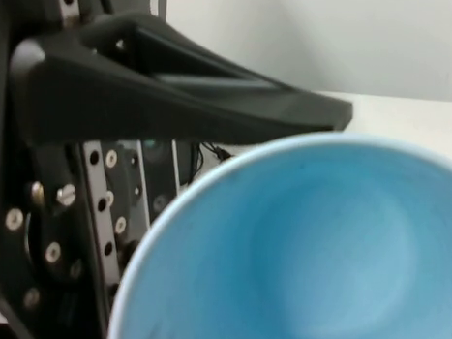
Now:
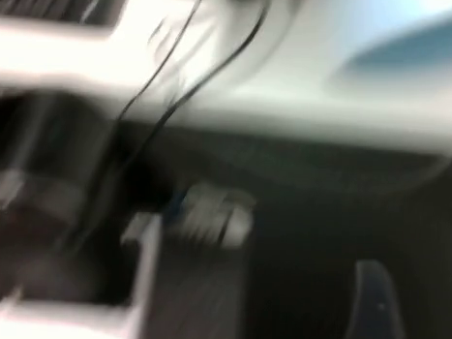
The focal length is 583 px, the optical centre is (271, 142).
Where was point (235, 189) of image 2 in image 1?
out of view
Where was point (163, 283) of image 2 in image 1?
out of view
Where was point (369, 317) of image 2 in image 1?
on the gripper
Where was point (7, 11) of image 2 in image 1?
out of view
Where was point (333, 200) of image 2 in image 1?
out of view
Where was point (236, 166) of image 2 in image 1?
out of view
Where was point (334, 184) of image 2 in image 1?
out of view
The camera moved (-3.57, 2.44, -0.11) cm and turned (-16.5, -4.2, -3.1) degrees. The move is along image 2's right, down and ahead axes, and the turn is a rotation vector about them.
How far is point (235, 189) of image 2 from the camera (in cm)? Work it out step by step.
In image 1: out of view, so can't triangulate
Estimated depth ≈ 44.4 cm
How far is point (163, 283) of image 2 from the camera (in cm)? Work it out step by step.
In image 1: out of view, so can't triangulate
Estimated depth ≈ 42.4 cm
